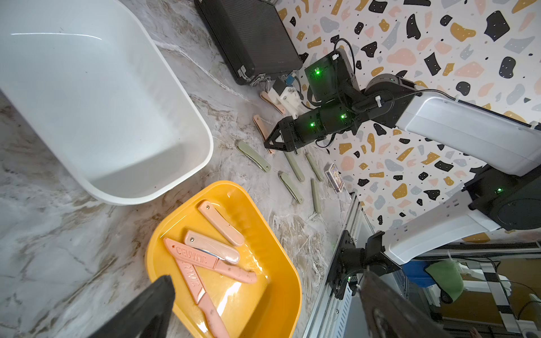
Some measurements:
(1) Which has more distance from the camera: the white tub at (187,117) or the yellow tray at (288,271)? Reply in plain English.
Solution: For the yellow tray at (288,271) versus the white tub at (187,117), the deeper object is the yellow tray.
(2) Looking at this photo, is the base rail at (321,304) farther from the camera than the spot at (323,199)? Return a boolean.
Solution: false
(3) camera to the spot at (334,170) distance pls
Give it in m. Roughly is fine. Reply in plain English.
Solution: Seen from the camera, the spot at (334,170) lies at a depth of 0.66m.
(4) Can you estimate how far the spot at (214,77) is from the spot at (334,170) (m)? Roughly is fine. Reply in plain English.
Solution: The spot at (334,170) and the spot at (214,77) sit about 0.46m from each other.
(5) how far away is the spot at (97,138) from the camera in this shot
Give it in m. Roughly is fine. Reply in plain English.
Solution: The distance from the camera to the spot at (97,138) comes out to 0.24m.
(6) depth of the spot at (280,181)
Give it in m. Roughly is fine. Reply in plain English.
Solution: Measured from the camera, the spot at (280,181) is 0.47m away.
(7) farther from camera: the spot at (214,77) or the spot at (193,142)? Reply in plain English.
Solution: Depth comparison of the spot at (214,77) and the spot at (193,142): the farther is the spot at (214,77).
(8) Compute the norm of the vector from the yellow tray at (288,271) to the base rail at (321,304). Give it in m. Roughly is fine. Reply in plain English.
Solution: The distance separating the yellow tray at (288,271) and the base rail at (321,304) is roughly 0.20m.
